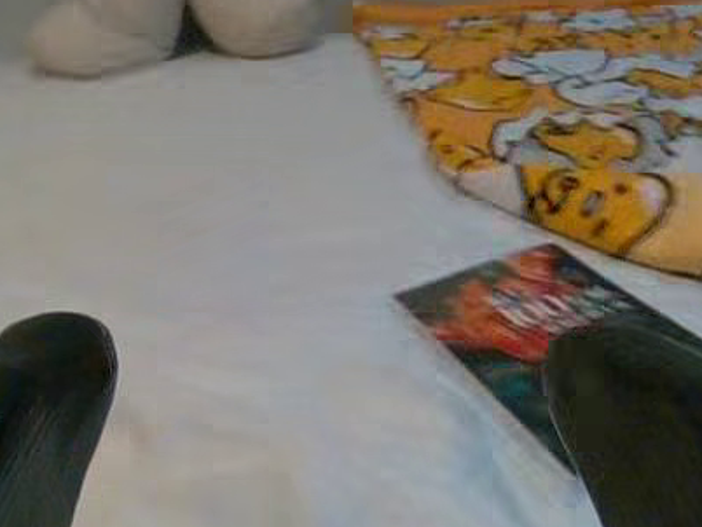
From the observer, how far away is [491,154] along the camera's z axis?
2.350 feet

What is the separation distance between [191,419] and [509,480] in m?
0.178

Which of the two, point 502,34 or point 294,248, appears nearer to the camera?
point 294,248

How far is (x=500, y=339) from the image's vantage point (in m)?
0.459

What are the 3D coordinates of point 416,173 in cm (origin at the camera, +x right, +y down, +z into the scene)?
(6.4, -8.9, 70.8)

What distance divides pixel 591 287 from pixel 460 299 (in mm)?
91

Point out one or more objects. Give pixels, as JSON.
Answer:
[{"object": "book", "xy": [547, 328]}]

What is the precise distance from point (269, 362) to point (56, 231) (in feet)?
0.983

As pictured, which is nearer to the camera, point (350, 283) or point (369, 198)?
point (350, 283)

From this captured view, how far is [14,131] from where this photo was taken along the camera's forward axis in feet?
2.846

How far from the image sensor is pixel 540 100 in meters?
0.855

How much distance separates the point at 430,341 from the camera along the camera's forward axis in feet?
1.524

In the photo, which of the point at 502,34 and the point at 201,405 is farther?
the point at 502,34

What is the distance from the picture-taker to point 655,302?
0.502 meters

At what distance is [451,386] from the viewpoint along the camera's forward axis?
42.2cm

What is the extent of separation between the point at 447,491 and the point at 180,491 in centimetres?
13.5

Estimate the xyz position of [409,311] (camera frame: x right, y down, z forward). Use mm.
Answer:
(40, 34, 495)

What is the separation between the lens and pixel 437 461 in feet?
1.206
